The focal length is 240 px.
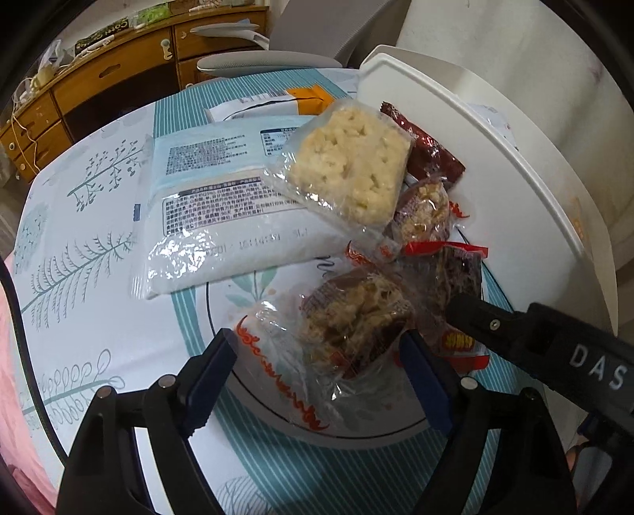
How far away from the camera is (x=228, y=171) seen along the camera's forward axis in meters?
0.131

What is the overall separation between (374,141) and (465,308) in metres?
0.104

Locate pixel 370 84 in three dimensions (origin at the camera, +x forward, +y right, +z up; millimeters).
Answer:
(159, 46, 156)

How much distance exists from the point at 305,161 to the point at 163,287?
4.04 inches

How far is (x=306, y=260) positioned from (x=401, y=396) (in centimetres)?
9.8

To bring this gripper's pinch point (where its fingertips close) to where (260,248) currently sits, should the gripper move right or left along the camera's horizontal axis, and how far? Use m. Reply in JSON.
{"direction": "left", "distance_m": 0.029}

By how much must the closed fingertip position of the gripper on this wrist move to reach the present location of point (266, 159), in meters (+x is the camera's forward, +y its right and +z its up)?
(0.008, -0.031, 0.103)

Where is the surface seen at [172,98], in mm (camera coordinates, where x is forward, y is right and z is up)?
(207, -177, 210)

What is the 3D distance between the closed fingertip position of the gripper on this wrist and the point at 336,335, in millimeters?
30

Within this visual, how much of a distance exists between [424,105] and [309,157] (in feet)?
0.348

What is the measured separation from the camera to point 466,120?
114 mm

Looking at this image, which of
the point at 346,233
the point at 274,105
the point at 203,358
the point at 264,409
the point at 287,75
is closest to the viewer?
the point at 203,358

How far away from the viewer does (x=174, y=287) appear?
0.393 ft

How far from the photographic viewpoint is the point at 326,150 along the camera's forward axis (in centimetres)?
11.2

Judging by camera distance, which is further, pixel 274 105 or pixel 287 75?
pixel 287 75

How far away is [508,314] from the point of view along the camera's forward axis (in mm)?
84

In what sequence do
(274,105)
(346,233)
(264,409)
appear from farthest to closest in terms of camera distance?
(274,105), (346,233), (264,409)

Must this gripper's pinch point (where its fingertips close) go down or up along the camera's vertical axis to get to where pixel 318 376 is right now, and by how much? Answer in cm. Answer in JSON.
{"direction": "down", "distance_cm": 2.1}

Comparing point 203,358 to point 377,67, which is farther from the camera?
point 377,67

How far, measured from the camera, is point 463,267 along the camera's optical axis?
0.131 meters

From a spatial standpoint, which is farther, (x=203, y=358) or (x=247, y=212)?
(x=247, y=212)

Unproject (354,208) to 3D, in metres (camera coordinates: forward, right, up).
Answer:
(0.113, 0.018, 0.029)

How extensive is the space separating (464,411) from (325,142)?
131 mm

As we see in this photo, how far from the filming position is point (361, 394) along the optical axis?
0.385 ft

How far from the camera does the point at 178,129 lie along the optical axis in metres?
0.182

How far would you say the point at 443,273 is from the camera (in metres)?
0.129
